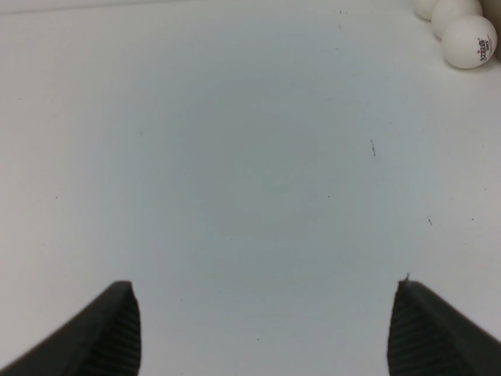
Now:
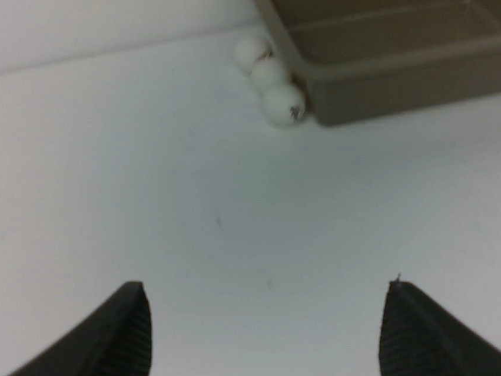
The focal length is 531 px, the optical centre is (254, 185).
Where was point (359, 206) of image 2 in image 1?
out of view
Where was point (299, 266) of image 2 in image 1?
[477, 202]
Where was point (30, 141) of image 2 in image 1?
[188, 56]
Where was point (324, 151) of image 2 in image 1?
out of view
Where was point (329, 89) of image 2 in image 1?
out of view
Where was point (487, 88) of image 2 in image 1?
out of view
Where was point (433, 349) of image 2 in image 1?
on the gripper
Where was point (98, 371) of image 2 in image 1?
on the gripper
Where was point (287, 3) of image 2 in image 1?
out of view
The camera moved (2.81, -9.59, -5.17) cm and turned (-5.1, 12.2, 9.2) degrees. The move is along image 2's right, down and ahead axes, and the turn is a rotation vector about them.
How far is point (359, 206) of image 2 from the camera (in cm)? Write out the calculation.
Match in image 1: out of view, so can't triangulate
Estimated depth ≈ 43.4 cm
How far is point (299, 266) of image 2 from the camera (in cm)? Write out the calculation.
Match in image 1: (477, 202)
Lens distortion: small
Corrected for the turn = (477, 202) rotated by (5.1, -12.2, -9.2) degrees = (350, 130)
Parallax in y = 130 - 266 = -136 px
Pixels from centre = 130 - 185 = -55 px
Depth = (focal length * move down - pixels from centre * move ahead) / parallax = (531 * (-9.59) - (-55) * (-5.17)) / (-136) = (-5092.29 - 284.35) / (-136) = -5376.64 / (-136) = 39.5 cm
